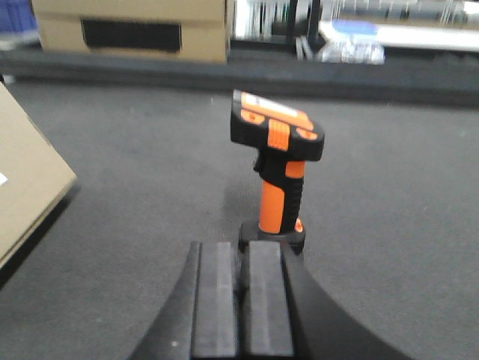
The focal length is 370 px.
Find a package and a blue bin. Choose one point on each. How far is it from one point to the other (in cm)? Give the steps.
Package: pixel (163, 29), depth ≈ 94.8 cm
Blue bin: pixel (17, 19), depth ≈ 162.5 cm
Difference in the image plane ≈ 83.4 cm
Depth difference = 162.5 − 94.8 = 67.7 cm
Total distance = √(difference in the image plane² + depth difference²) = √(83.4² + 67.7²) = 107.4 cm
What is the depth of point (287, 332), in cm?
7.5
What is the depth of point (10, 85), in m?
0.978
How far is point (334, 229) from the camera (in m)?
0.491
